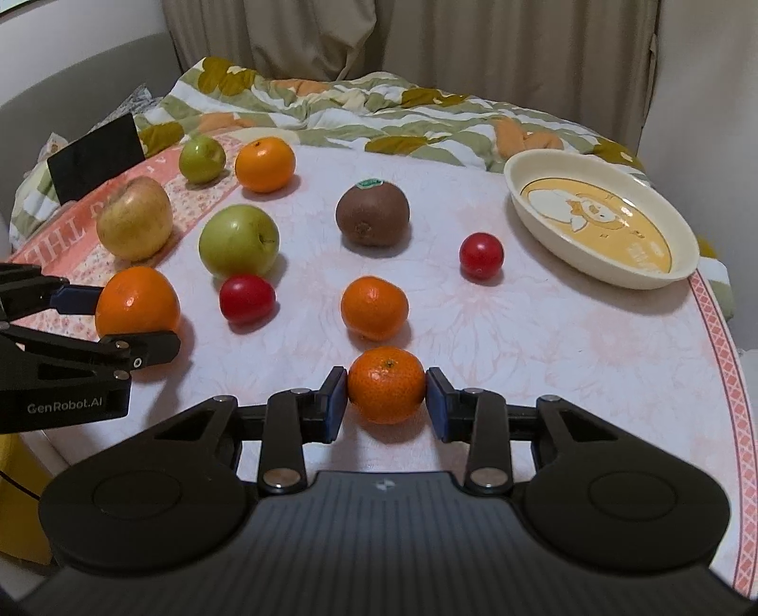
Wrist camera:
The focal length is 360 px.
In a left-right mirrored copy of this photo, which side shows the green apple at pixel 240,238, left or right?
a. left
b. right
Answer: b
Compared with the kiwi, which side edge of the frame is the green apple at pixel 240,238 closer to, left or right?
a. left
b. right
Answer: a
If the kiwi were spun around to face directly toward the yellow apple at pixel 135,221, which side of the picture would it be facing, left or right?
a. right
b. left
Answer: b
